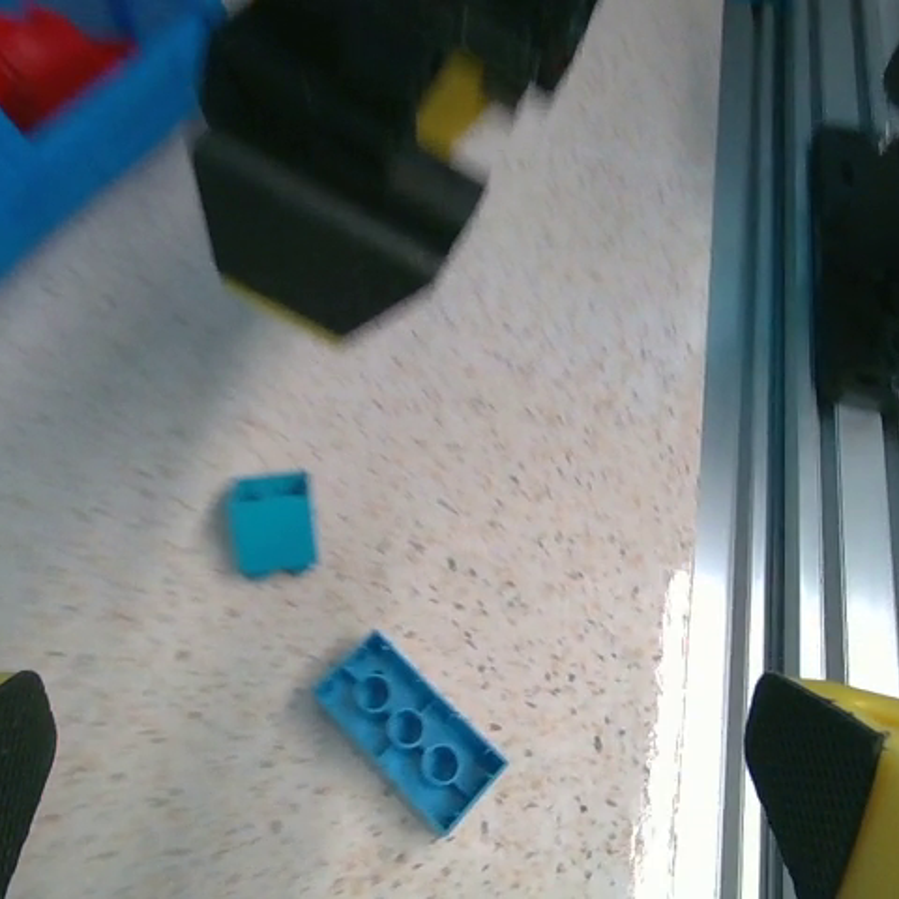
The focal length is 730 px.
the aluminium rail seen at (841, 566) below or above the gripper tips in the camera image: above
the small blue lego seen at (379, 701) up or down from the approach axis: down
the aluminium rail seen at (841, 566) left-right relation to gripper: right
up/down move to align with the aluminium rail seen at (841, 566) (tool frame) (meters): down by 0.109
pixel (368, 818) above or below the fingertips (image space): below
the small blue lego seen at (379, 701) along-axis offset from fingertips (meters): 0.118
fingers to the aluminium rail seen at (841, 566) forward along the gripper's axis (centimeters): 18.3
